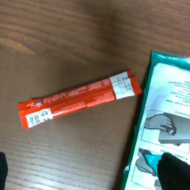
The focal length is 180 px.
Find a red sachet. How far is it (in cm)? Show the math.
Pixel: (80, 99)
Edge pixels: (20, 116), (136, 80)
Size in pixels = √((136 − 20)² + (116 − 80)²) = 121 px
True size ≈ 15.8 cm
Depth = focal length × true size ÷ size in pixels = 180 × 15.8 ÷ 121 = 23.5 cm
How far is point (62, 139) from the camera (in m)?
0.231
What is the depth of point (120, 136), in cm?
23.3
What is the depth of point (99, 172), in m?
0.228
